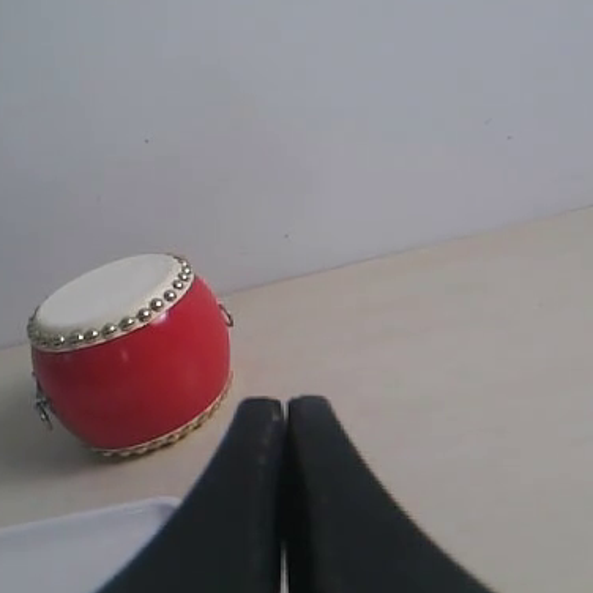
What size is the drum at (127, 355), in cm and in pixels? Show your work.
Physical size ≈ 12.8 cm
Opposite edges: (34, 366), (228, 345)
Apparent size = √((228 - 34)² + (366 - 345)²) = 195 px
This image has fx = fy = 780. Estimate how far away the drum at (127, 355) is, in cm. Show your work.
Depth = focal length × physical size / apparent size = 780 × 12.8 / 195 = 51.2 cm
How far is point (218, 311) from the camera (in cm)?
54.6
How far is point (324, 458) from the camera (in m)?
0.095
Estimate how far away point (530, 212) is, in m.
0.657
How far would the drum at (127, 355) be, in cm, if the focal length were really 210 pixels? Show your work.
Depth = focal length × physical size / apparent size = 210 × 12.8 / 195 = 13.8 cm
